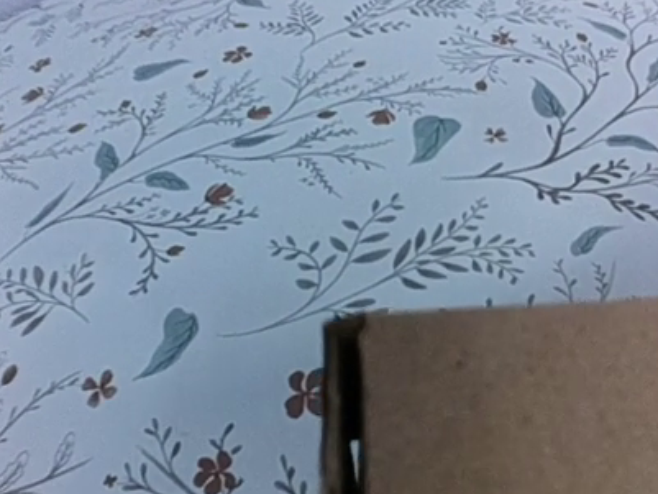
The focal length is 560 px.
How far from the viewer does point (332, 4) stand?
0.32 metres

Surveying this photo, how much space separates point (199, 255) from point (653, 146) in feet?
0.63

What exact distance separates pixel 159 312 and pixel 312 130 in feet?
0.34

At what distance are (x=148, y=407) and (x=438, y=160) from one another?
5.54 inches

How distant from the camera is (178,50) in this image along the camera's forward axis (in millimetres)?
301

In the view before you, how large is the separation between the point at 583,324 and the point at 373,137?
190mm

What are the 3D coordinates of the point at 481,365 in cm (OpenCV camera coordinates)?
(1.3, 1.0, 4.5)

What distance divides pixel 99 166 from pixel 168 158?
0.113ft

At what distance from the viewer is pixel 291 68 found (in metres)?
0.27

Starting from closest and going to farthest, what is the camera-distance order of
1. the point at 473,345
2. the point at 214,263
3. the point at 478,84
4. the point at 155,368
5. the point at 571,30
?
1. the point at 473,345
2. the point at 155,368
3. the point at 214,263
4. the point at 478,84
5. the point at 571,30

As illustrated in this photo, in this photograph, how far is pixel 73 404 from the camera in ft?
0.53

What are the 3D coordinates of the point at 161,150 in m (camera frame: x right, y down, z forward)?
(-0.075, -0.043, 0.240)

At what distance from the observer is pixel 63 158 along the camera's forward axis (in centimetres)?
24.7

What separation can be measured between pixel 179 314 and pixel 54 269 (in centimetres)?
6.1

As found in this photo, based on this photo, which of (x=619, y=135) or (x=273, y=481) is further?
(x=619, y=135)

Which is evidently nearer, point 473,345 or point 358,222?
point 473,345

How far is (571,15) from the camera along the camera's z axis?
11.50 inches

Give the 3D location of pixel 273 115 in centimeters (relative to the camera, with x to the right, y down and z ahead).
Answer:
(-2.5, -5.9, 24.6)

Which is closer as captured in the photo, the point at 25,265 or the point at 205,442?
the point at 205,442

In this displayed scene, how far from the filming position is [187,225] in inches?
8.14

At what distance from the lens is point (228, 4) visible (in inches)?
13.25

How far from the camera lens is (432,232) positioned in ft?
0.63

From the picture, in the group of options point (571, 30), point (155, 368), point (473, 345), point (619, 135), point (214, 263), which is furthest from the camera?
point (571, 30)
